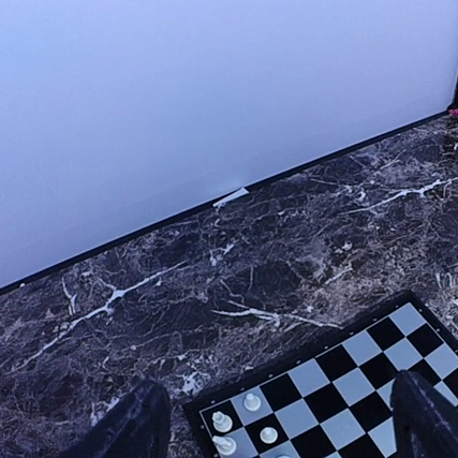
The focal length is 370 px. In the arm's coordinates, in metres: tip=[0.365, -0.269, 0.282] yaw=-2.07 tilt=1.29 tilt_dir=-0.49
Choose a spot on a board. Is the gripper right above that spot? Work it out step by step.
Board: at (323, 394)
Going straight down, the gripper lands: below the picture
Gap right in the picture ≈ 0.033 m
Gap up in the picture ≈ 0.090 m
Picture right, in the arm's axes = (cos(yaw), sin(yaw)) = (cos(-2.07), sin(-2.07)) = (-0.479, -0.878)
Picture up, in the arm's axes = (-sin(yaw), cos(yaw)) = (0.878, -0.479)
Move = gap right × picture right + gap up × picture up = 0.033 × (-0.479, -0.878) + 0.090 × (0.878, -0.479) = (0.063, -0.072) m
Target = tip + move = (0.365, -0.269) + (0.063, -0.072) = (0.428, -0.341) m
Length of the move = √(0.063² + (-0.072)²) = 0.096 m
Lined up (within 0.02 m)? 0.096 ≥ 0.02, so no
